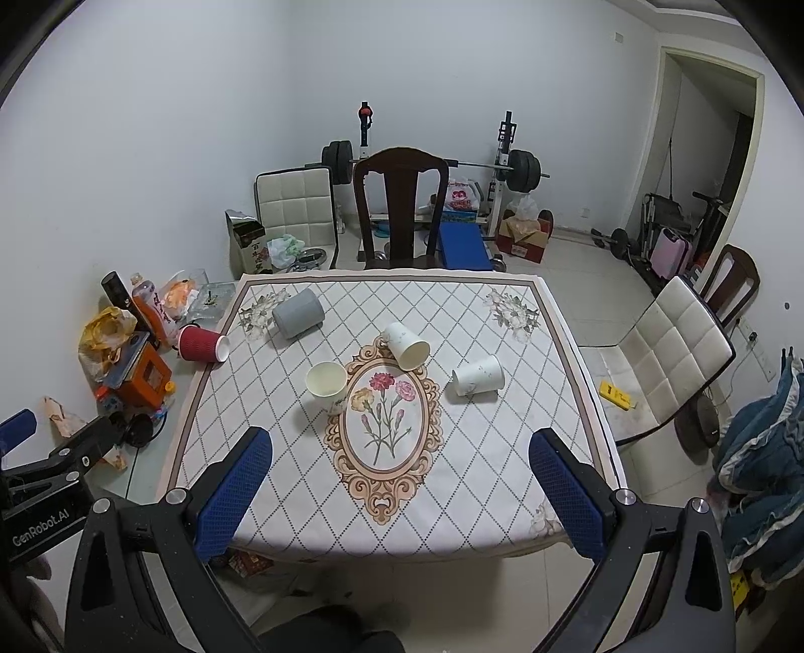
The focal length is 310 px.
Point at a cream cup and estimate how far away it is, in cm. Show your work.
Location: (327, 385)
Opposite edges: (326, 361), (326, 412)
Apparent size = 412 - 361 = 51 px
Physical size: about 9.2 cm
Distance = focal length * physical size / apparent size = 310 * 9.2 / 51 = 55.9 cm
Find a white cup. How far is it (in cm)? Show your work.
Location: (408, 345)
Opposite edges: (382, 332), (424, 362)
Apparent size = sqrt((424 - 382)^2 + (362 - 332)^2) = 52 px
Physical size: about 11.0 cm
Distance = focal length * physical size / apparent size = 310 * 11.0 / 52 = 65.6 cm
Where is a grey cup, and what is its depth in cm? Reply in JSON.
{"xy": [298, 314], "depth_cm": 66.3}
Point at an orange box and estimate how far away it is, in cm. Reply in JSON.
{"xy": [146, 374], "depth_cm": 52.2}
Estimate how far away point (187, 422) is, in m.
0.54
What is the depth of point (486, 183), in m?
2.27
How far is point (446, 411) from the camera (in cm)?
58.2
